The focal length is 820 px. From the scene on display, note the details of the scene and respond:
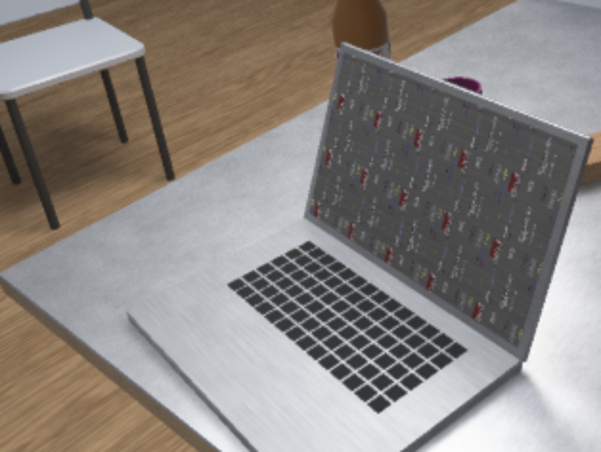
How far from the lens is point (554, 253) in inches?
28.34

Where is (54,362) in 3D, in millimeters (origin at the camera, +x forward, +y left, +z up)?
(2074, 578, -321)

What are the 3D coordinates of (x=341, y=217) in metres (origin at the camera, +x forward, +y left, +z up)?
(0.957, -0.048, 0.010)

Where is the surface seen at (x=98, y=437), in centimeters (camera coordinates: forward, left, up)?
(184.7, 42.1, -44.4)

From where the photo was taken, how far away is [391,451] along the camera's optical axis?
0.70m

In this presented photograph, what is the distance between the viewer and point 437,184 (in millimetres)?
831

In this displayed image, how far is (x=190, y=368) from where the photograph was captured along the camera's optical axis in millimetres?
825

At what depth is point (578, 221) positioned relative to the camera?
941 millimetres

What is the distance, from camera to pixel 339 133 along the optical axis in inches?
37.50

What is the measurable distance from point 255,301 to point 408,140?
23.5 centimetres

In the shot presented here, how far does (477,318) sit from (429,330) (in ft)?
0.16

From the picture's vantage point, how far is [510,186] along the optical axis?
2.478ft

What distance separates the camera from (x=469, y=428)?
0.72 meters

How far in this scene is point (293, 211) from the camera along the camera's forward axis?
41.46 inches
